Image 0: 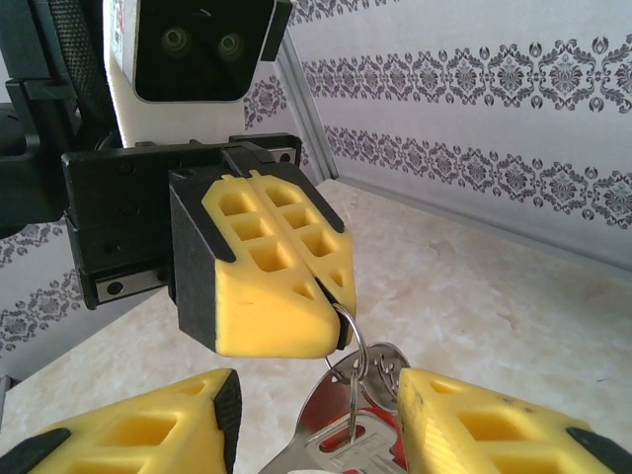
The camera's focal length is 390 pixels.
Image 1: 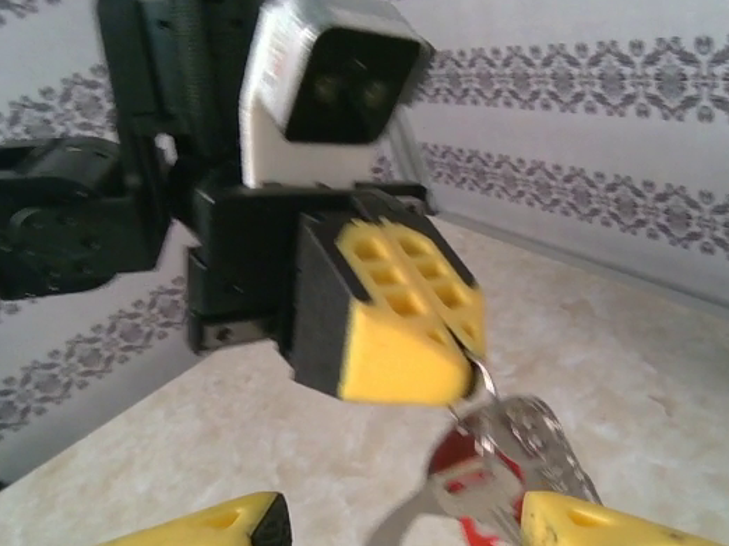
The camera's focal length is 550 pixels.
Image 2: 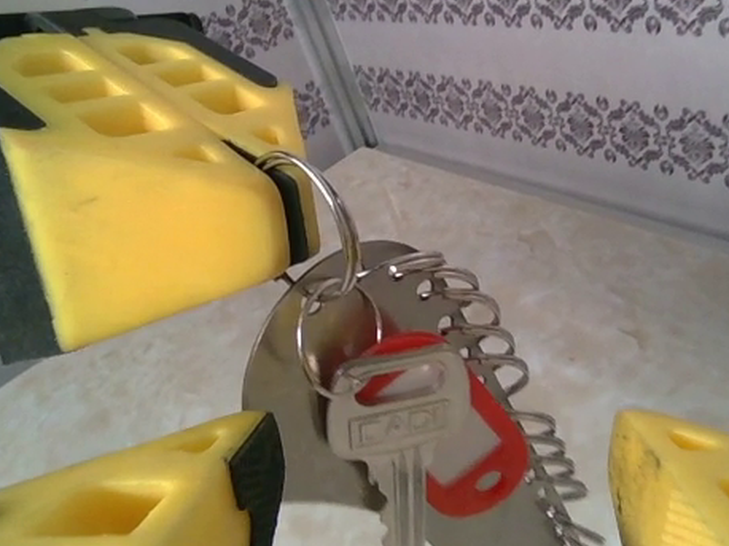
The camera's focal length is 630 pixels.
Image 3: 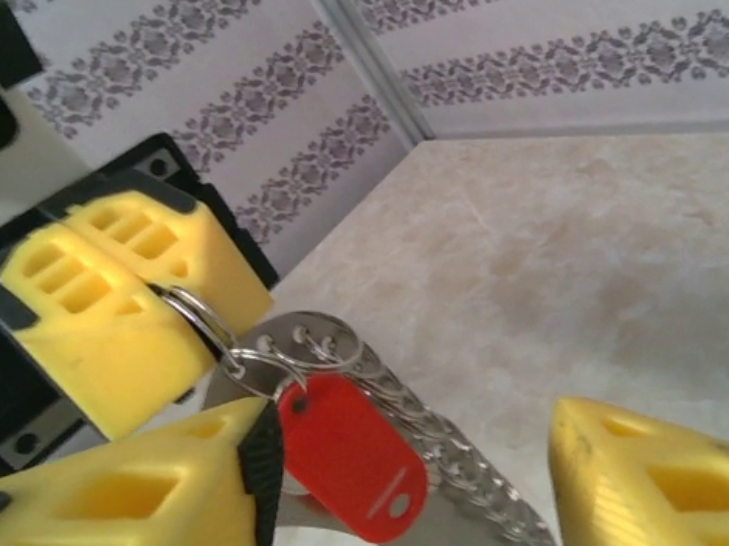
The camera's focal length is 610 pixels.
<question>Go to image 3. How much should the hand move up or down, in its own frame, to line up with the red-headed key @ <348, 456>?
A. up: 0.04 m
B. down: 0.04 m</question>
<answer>B</answer>
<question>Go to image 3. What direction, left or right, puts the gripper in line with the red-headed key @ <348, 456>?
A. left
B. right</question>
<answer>A</answer>
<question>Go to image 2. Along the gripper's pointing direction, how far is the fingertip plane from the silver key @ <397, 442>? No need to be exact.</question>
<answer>0.01 m</answer>
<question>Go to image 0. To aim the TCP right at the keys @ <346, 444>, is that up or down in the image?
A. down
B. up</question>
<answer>A</answer>
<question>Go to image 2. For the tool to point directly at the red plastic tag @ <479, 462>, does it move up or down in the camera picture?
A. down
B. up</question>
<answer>A</answer>
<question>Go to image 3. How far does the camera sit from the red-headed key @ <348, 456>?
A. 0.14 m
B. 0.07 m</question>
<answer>A</answer>
